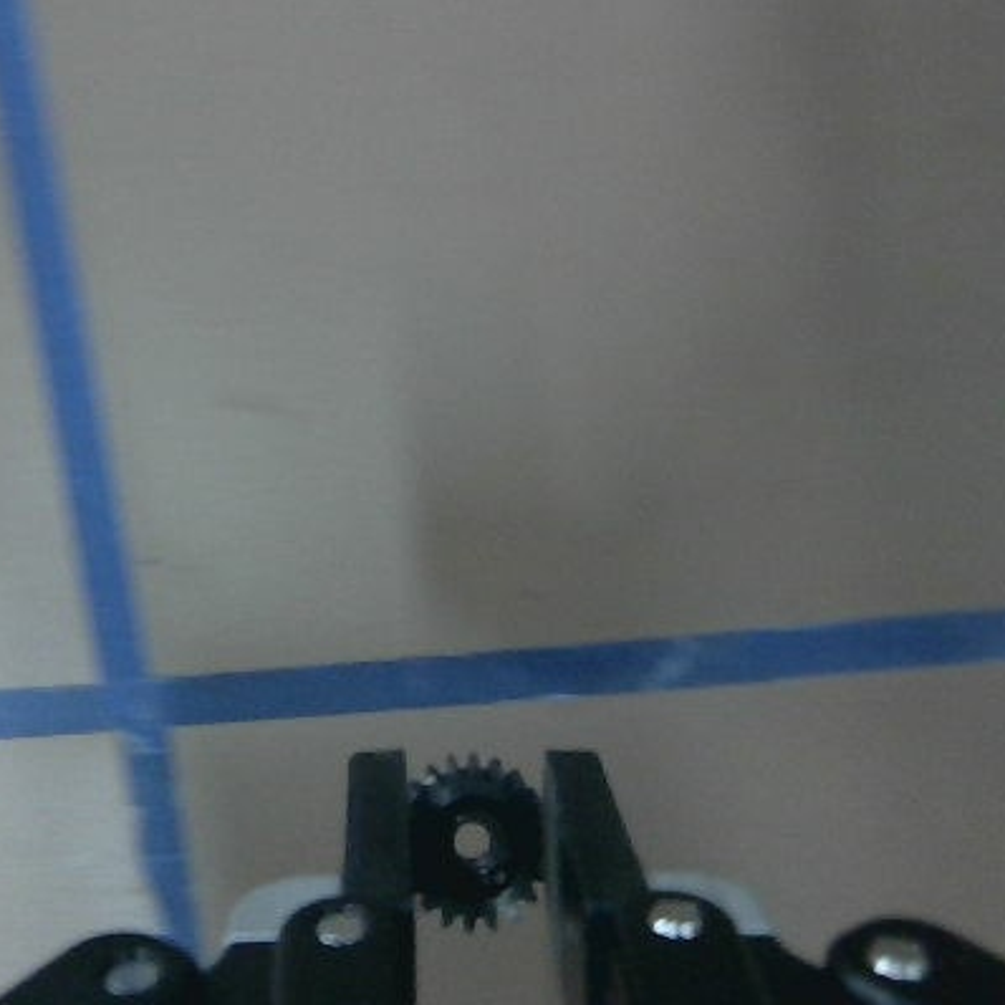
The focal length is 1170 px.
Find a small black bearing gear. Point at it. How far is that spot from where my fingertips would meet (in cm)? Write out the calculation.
Where the fingertips would meet: at (473, 823), depth: about 16.0 cm
Small black bearing gear: at (473, 814), depth: about 14.7 cm
Ahead = object depth - fingertip depth = 14.7 - 16.0 = -1.3 cm
Right of the fingertips: about -0.1 cm
Down from the fingertips: about -0.6 cm
Distance = sqrt(ahead^2 + right^2 + down^2) = sqrt((-1.3)^2 + (-0.1)^2 + (-0.6)^2) = 1.4 cm
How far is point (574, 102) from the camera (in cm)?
21.4
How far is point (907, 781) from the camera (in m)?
0.219
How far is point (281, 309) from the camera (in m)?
0.220
